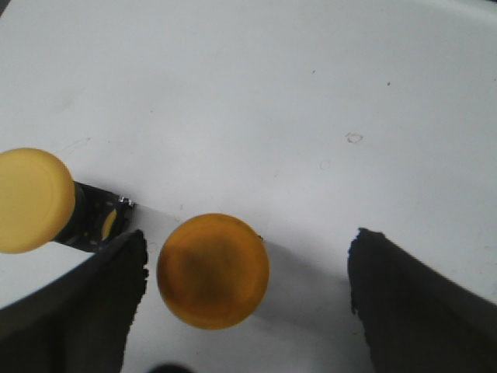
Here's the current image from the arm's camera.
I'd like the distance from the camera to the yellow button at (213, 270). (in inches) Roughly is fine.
5

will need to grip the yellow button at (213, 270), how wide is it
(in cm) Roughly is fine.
4

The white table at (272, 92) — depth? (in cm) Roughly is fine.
23

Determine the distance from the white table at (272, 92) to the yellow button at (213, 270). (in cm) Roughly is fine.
13

